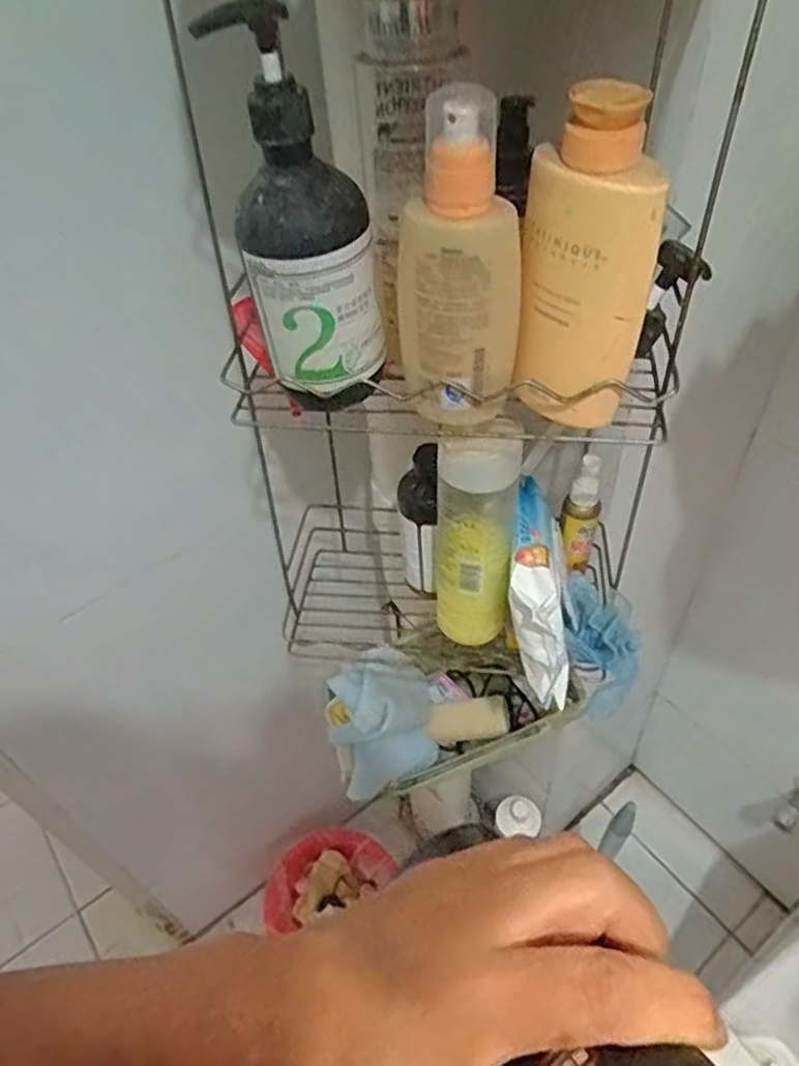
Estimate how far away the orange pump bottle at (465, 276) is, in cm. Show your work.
Edge pixels: (460, 82), (460, 428)
Actual span ≈ 18.5 cm
Span in the image = 428 - 82 = 346 px
Focal length ≈ 710 px
Distance = focal length · actual span / span in the image = 710 · 18.5 / 346 = 38.0 cm
